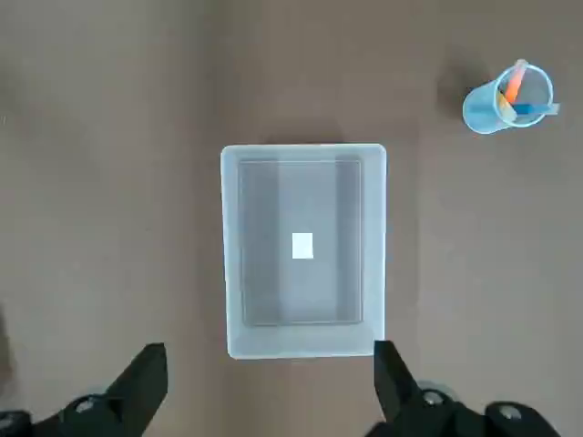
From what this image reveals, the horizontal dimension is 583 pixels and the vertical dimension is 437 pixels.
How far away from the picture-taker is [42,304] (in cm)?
62.1

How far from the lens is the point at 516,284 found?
63.4 cm

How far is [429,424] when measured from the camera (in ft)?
0.28

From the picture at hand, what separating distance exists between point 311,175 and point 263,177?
3.22 inches

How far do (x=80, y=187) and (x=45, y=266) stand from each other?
0.15m

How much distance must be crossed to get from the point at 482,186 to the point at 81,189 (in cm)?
69.6

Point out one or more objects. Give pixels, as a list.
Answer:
- clear box [302,341]

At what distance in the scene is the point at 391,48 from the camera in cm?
59.0

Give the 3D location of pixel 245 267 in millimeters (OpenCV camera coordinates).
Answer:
(-83, 83, 623)

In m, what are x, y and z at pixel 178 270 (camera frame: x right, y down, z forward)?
(-0.202, 0.089, 0.620)

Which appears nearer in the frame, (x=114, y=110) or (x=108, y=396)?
(x=108, y=396)

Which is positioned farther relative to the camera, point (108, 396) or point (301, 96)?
point (301, 96)

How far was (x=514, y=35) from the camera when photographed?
59.2cm

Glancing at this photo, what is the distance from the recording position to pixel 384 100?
59.9 cm

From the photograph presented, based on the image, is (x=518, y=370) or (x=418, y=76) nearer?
(x=418, y=76)

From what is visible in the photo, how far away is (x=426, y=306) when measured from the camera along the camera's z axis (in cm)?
63.4

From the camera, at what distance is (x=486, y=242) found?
0.62 meters

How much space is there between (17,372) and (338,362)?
57.8cm
